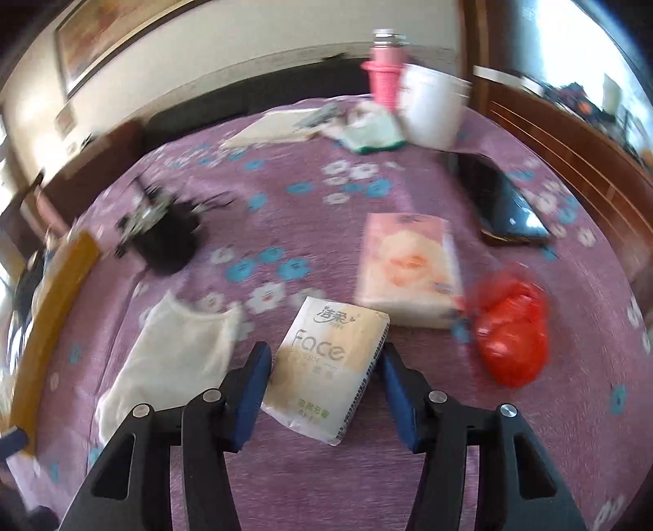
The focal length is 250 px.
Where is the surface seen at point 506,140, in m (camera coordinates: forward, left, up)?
(0.219, -0.238, 0.183)

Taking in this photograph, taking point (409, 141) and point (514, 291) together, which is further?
point (409, 141)

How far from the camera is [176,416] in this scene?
64 mm

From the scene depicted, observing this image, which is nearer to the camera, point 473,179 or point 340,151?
point 473,179

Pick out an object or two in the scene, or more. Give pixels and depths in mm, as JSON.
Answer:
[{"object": "red plastic bag", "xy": [510, 335], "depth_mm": 89}, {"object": "beige tissue pack", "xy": [327, 364], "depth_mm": 103}, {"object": "dark phone", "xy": [498, 204], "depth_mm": 177}, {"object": "pink tissue pack", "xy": [408, 266], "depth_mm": 123}]

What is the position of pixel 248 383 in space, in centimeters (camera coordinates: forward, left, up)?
(8.3, 2.7, -3.7)

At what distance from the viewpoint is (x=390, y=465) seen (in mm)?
86

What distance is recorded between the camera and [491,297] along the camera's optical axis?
101 mm

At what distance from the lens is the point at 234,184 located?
10.35 inches

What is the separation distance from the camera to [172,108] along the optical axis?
3.696 ft

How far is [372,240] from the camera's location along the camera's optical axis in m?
0.140

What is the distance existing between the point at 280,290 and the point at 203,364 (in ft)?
0.219

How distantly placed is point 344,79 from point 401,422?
1527mm

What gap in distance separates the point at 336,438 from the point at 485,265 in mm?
143

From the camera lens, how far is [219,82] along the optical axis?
1150mm

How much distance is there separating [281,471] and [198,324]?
104 mm

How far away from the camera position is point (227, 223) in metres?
0.215

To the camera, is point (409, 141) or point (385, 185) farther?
point (409, 141)
